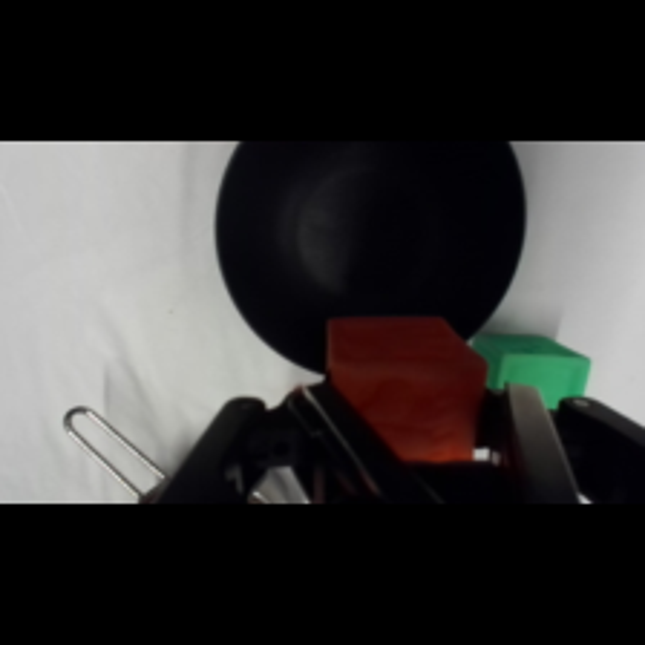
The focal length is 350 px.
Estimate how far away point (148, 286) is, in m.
0.271
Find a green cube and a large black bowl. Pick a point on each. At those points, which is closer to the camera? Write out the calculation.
Green cube: pixel (560, 372), depth ≈ 21.0 cm
Large black bowl: pixel (309, 234), depth ≈ 25.5 cm
Depths: 21.0 < 25.5
Closer: green cube
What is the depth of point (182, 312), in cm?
27.5
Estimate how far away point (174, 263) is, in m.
0.267
